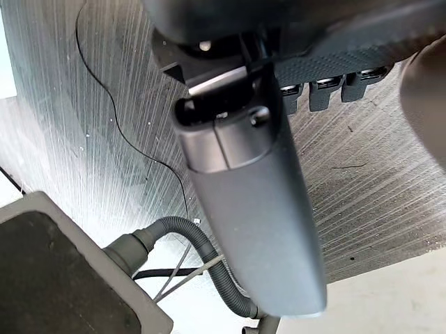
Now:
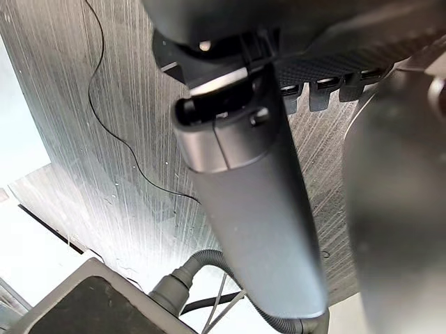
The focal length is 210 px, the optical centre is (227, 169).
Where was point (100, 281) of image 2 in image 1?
[44, 219]
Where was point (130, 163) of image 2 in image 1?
[108, 114]
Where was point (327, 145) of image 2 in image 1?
[322, 139]
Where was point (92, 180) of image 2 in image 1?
[60, 125]
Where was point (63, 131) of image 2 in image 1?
[38, 61]
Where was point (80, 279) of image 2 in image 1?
[19, 211]
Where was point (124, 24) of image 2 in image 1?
out of view
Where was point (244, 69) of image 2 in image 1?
moved
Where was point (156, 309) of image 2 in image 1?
[106, 265]
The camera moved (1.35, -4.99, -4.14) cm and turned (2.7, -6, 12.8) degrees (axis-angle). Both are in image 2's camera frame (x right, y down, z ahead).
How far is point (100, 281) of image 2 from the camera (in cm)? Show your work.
Match in image 1: (44, 219)
Lens distortion: small
Without the rotation = (44, 219) rotated by (-2.7, 6, -12.8) degrees = (92, 260)
Shift in y = 260 - 281 = -21 px
Pixels from centre = 260 - 169 = 91 px
Depth = (focal length · move down - pixels from centre · move ahead) / shift = (210 · (-4.99) - 91 · (-4.14)) / (-21) = (-1047.9 - (-376.74)) / (-21) = -671.16 / (-21) = 32.0 cm
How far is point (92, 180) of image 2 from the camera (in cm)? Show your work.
Match in image 1: (60, 125)
Lens distortion: small
Without the rotation = (60, 125) rotated by (-2.7, 6, -12.8) degrees = (90, 171)
Shift in y = 171 - 180 = -9 px, too small to triangulate
Estimated depth ≈ 109.6 cm
